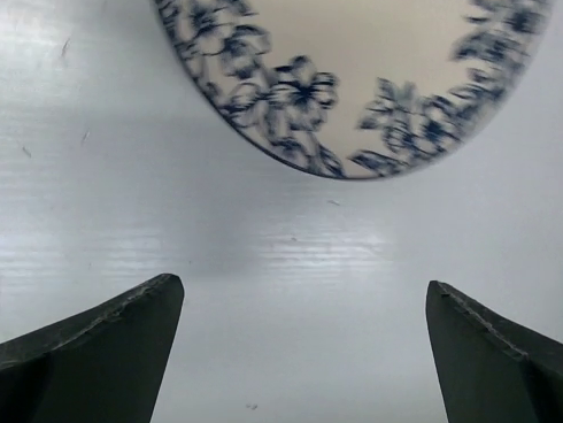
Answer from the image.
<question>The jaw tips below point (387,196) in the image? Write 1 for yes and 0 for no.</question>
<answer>1</answer>
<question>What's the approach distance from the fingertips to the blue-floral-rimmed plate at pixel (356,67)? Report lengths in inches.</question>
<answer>5.1 inches</answer>
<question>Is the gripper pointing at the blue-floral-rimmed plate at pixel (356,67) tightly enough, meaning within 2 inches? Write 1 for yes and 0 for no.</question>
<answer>1</answer>
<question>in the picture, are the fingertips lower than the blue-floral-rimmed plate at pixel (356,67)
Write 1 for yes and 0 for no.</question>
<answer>1</answer>
